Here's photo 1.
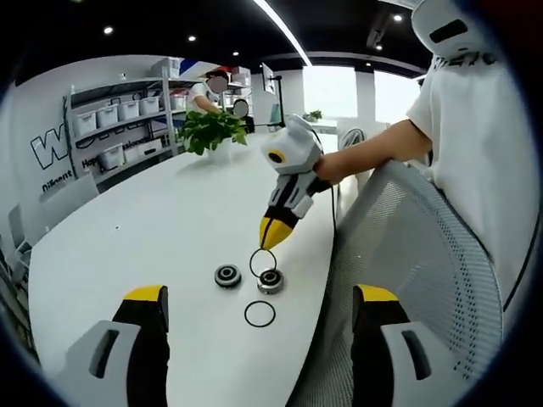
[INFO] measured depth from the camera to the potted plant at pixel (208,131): 80.2 cm
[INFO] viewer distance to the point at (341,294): 23.9 cm
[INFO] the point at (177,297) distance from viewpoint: 24.3 cm
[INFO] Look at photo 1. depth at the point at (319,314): 21.9 cm
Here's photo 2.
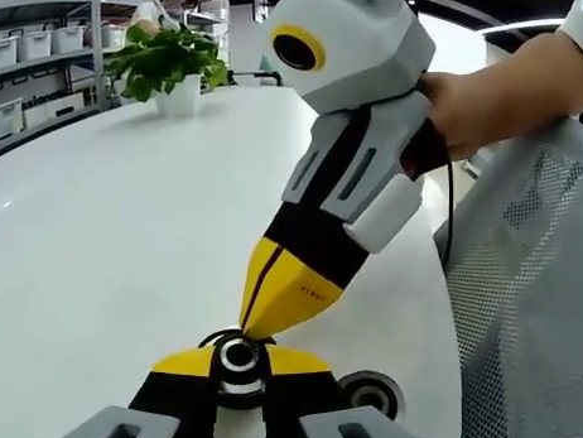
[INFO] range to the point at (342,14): 8.2 cm
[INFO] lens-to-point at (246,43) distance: 475.5 cm
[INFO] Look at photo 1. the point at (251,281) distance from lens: 27.6 cm
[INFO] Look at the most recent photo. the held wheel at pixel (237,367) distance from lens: 11.4 cm
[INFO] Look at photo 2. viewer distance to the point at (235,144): 46.6 cm
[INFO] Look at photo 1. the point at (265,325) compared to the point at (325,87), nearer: the point at (265,325)
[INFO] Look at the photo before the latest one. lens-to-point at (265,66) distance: 170.4 cm
